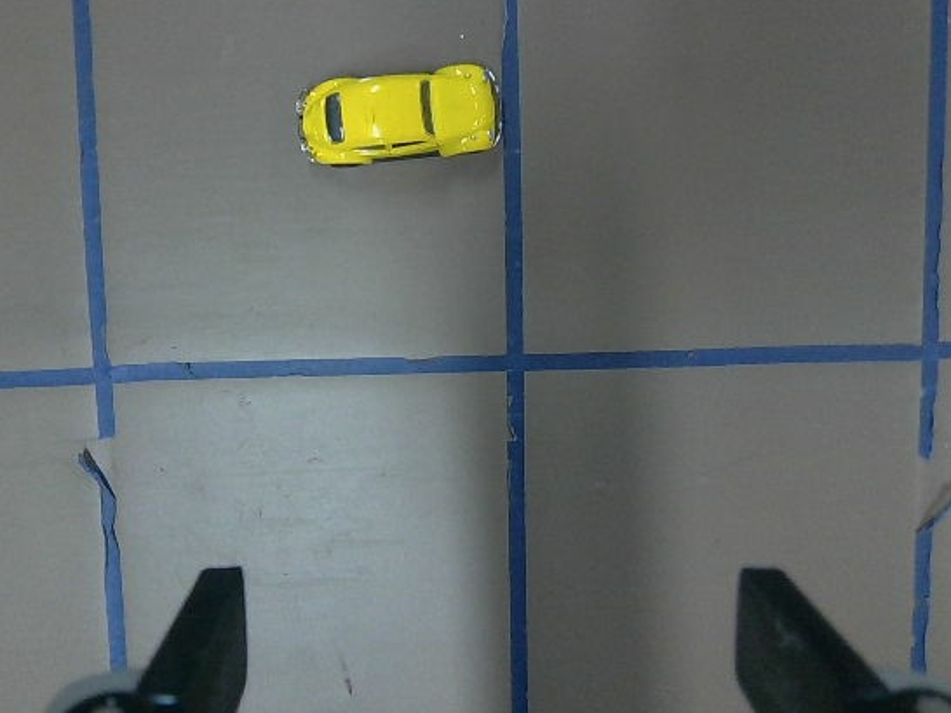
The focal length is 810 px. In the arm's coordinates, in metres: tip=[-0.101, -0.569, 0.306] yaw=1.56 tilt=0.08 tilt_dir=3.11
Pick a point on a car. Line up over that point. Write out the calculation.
Car: pixel (357, 121)
Going straight down, the gripper lands at: (448, 379)
Gap right in the image ≈ -0.045 m
Gap up in the image ≈ 0.143 m
Image right, in the arm's axes = (cos(yaw), sin(yaw)) = (cos(1.56), sin(1.56)) = (0.011, 1.000)
Image up, in the arm's axes = (-sin(yaw), cos(yaw)) = (-1.000, 0.011)
Move = gap right × image right + gap up × image up = -0.045 × (0.011, 1.000) + 0.143 × (-1.000, 0.011) = (-0.143, -0.043) m
Target = tip + move = (-0.101, -0.569) + (-0.143, -0.043) = (-0.244, -0.612) m
Length of the move = √((-0.143)² + (-0.043)²) = 0.149 m
Lined up to begin with (within 0.02 m)? 0.149 ≥ 0.02, so no
